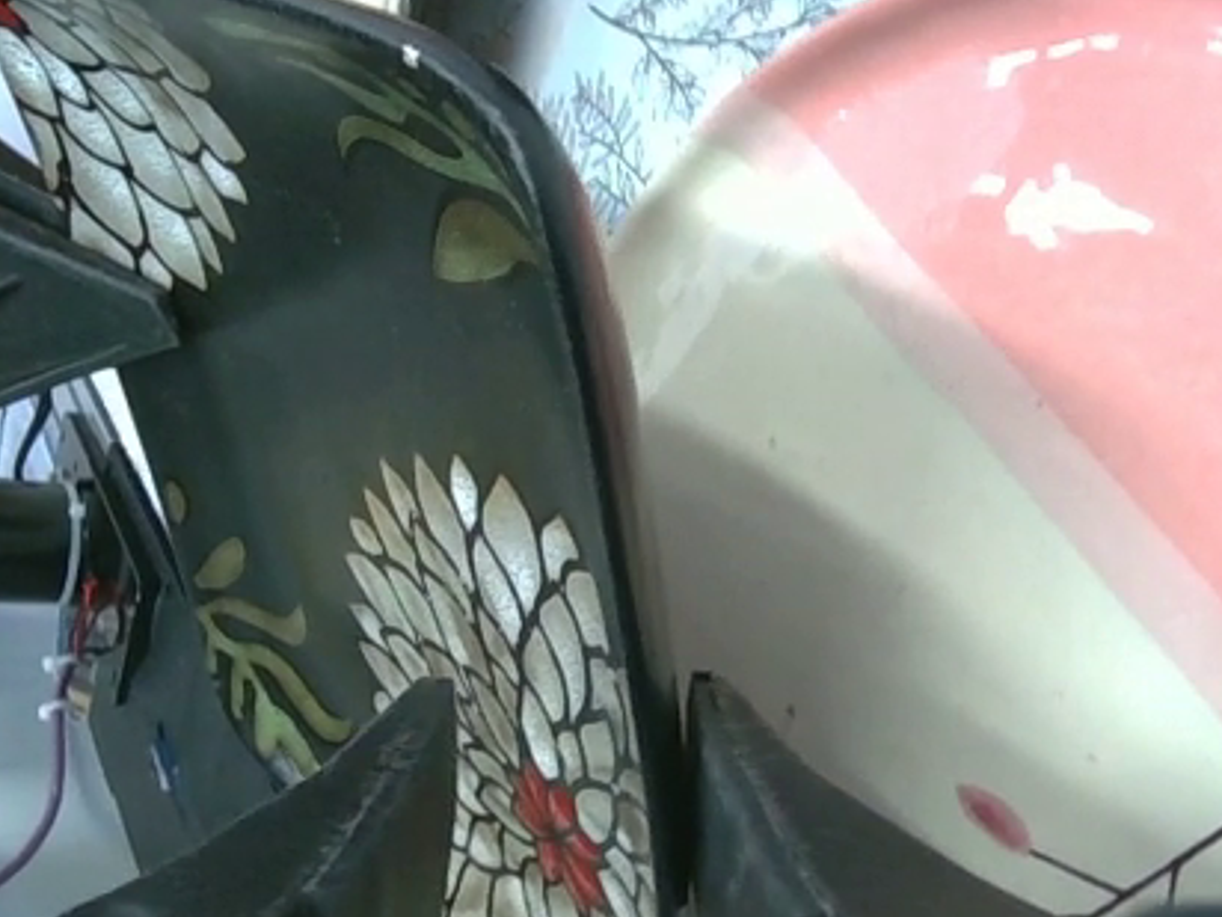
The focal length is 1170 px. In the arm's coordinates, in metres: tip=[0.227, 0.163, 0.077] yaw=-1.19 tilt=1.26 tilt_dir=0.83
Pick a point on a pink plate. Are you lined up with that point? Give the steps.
Pink plate: at (1075, 316)
Going straight down, the gripper lands at: (872, 708)
Gap right in the image ~ 0.038 m
Gap up in the image ~ 0.054 m
Image right, in the arm's axes = (cos(yaw), sin(yaw)) = (cos(-1.19), sin(-1.19)) = (0.372, -0.928)
Image up, in the arm's axes = (-sin(yaw), cos(yaw)) = (0.928, 0.372)
Move = gap right * image right + gap up * image up = 0.038 * (0.372, -0.928) + 0.054 * (0.928, 0.372) = (0.064, -0.015) m
New position = tip + move = (0.227, 0.163) + (0.064, -0.015) = (0.291, 0.148) m
Distance to move = sqrt(0.064**2 + (-0.015)**2) = 0.066 m
Lined up (within 0.02 m)? 0.066 >= 0.02, so no
